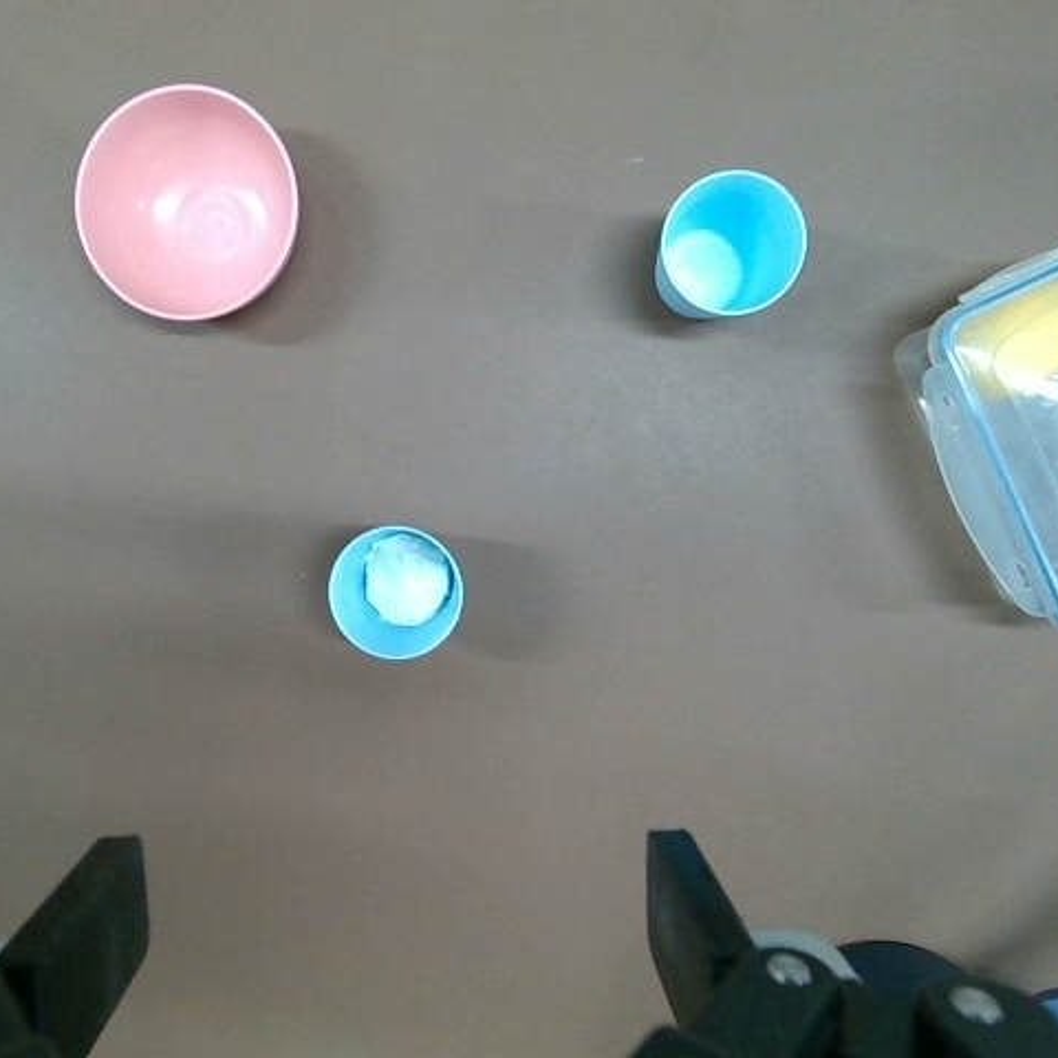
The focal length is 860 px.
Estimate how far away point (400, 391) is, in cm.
55.8
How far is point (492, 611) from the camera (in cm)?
57.0
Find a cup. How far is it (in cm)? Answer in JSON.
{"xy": [730, 254], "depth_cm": 53.0}
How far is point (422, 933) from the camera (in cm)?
59.7
